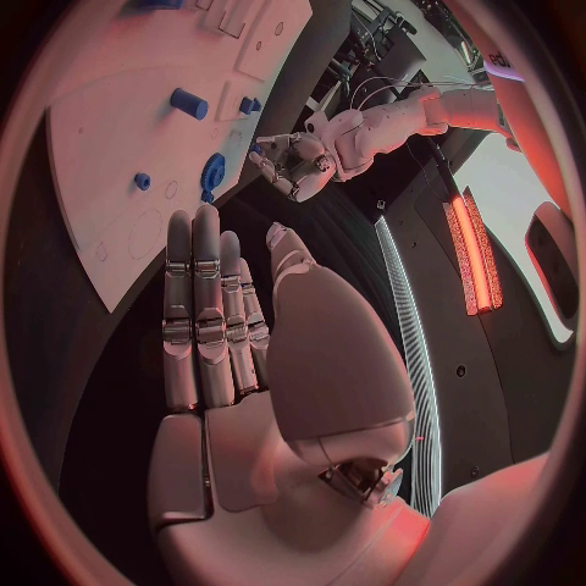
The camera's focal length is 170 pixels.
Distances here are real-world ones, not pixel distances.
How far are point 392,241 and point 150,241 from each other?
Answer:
Roughly 3.15 metres.
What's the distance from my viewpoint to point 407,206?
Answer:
Maybe 2.40 metres.
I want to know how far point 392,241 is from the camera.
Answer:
Maybe 2.50 metres.
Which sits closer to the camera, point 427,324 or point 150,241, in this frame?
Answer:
Pretty sure it's point 150,241.
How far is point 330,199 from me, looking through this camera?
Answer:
1.97 metres or so.
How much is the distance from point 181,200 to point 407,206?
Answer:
Estimated: 3.41 metres.
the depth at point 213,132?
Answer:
It's 0.19 metres away.
